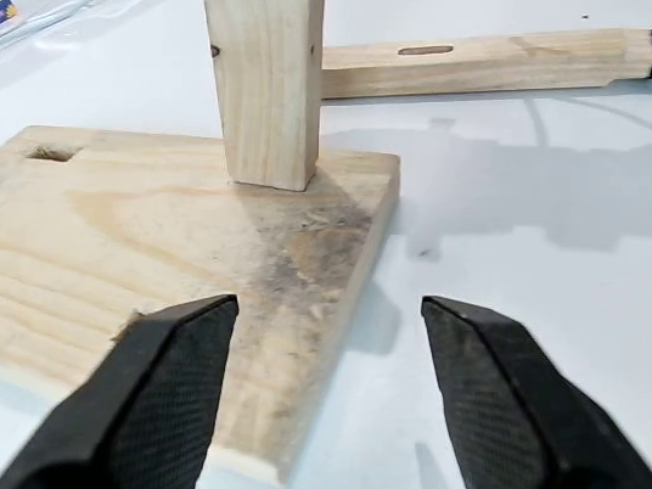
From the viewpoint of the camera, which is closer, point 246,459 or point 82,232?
point 246,459

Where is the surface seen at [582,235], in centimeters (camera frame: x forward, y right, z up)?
(16.4, 11.3, 0.4)

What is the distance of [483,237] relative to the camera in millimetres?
171

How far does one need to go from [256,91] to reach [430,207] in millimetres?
97

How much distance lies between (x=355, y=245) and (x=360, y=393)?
5.6 centimetres

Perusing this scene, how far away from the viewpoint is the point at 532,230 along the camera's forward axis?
6.69 inches

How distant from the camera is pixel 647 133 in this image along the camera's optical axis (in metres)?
0.206

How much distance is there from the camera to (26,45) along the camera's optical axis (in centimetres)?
49.4

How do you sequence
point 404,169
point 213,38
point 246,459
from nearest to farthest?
point 246,459 → point 213,38 → point 404,169

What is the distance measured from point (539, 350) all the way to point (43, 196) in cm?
22.6

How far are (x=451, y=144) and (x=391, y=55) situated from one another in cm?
8.4

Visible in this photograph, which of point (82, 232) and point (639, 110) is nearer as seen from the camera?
point (82, 232)

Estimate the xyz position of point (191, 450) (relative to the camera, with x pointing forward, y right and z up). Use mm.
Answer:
(68, -26, -40)

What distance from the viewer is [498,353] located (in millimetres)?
63

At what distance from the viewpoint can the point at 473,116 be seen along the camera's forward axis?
24.0 centimetres

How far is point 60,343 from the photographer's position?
0.126 m

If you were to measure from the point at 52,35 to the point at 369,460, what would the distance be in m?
0.633

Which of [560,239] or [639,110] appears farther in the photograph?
[639,110]

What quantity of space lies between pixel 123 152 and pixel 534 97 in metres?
0.248

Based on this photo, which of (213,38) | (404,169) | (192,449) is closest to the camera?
(192,449)

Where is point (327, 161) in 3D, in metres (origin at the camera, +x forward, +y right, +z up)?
(0.183, 0.001, 0.040)

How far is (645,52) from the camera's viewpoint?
227 mm

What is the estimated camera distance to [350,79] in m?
0.263
